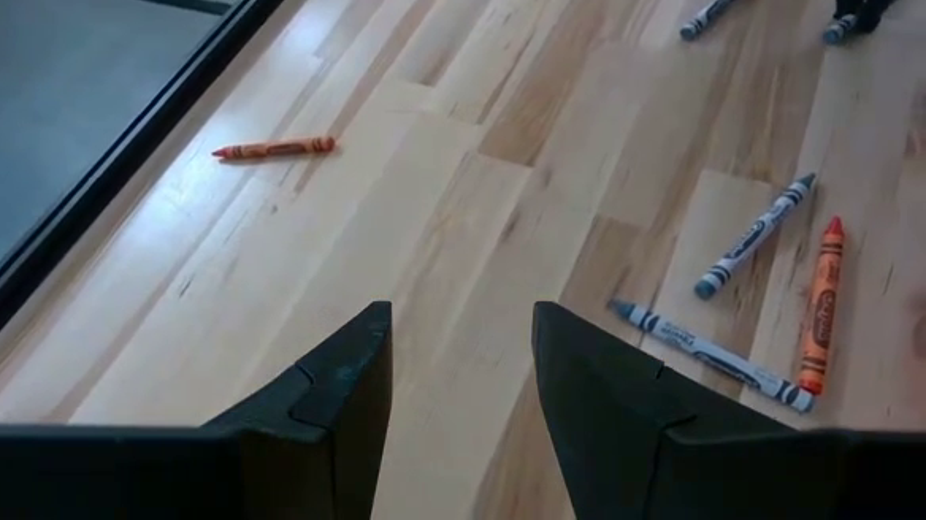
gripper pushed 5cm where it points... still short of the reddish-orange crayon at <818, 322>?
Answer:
yes
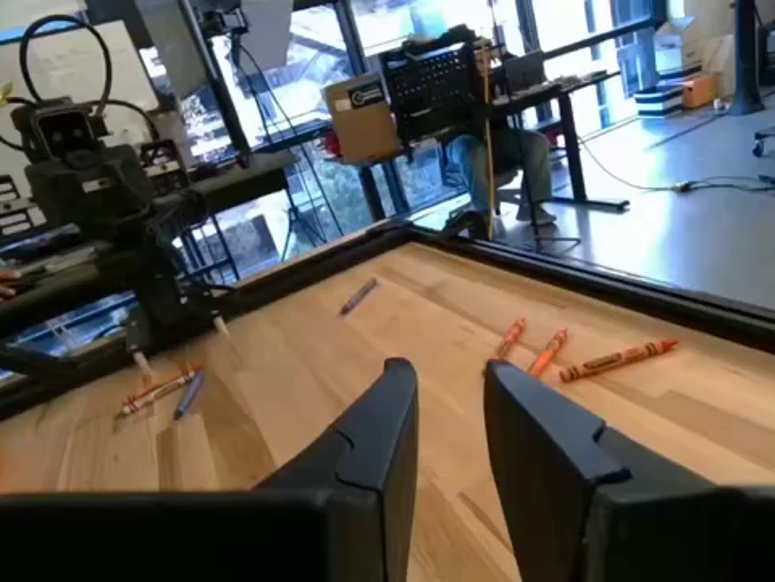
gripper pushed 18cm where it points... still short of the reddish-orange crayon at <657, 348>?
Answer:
yes
